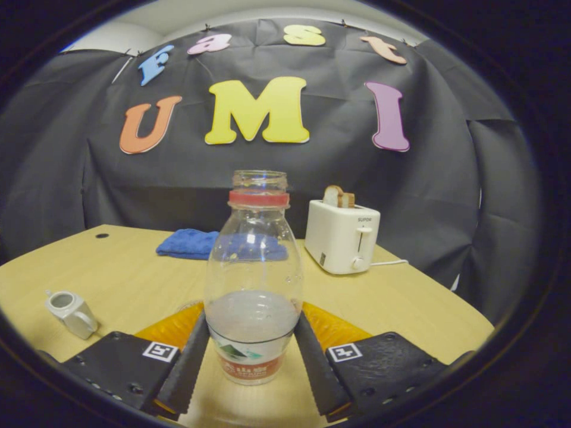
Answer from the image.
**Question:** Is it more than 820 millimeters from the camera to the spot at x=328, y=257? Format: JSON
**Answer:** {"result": false}

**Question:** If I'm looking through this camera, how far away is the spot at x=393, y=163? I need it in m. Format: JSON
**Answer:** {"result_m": 0.550}

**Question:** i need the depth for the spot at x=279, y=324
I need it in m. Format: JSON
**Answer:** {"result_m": 0.094}

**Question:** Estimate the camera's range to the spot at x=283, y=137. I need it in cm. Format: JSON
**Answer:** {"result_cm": 57.9}

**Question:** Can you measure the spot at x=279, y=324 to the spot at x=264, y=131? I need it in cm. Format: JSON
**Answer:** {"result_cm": 62.6}

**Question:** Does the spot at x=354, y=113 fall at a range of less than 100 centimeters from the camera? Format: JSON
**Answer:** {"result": true}

